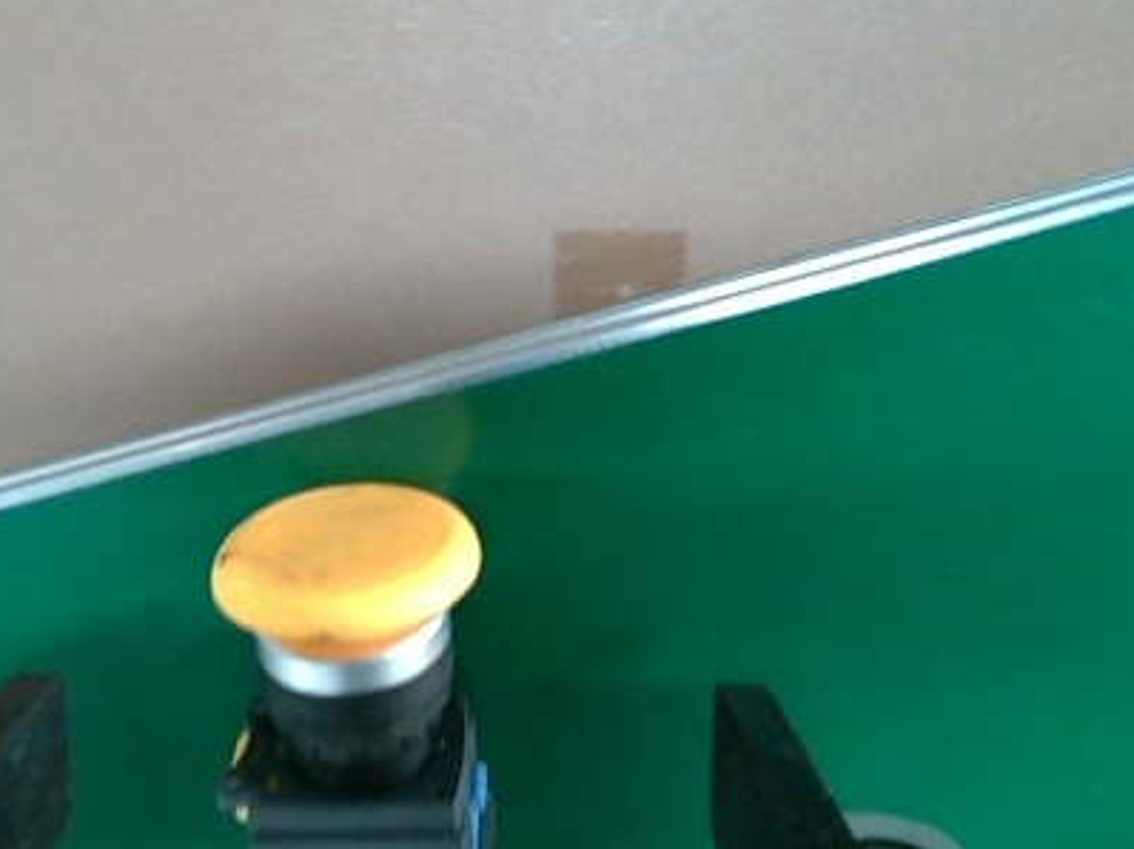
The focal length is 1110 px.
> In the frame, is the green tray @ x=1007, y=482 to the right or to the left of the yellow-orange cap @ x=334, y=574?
right
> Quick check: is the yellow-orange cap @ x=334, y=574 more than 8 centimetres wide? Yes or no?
no
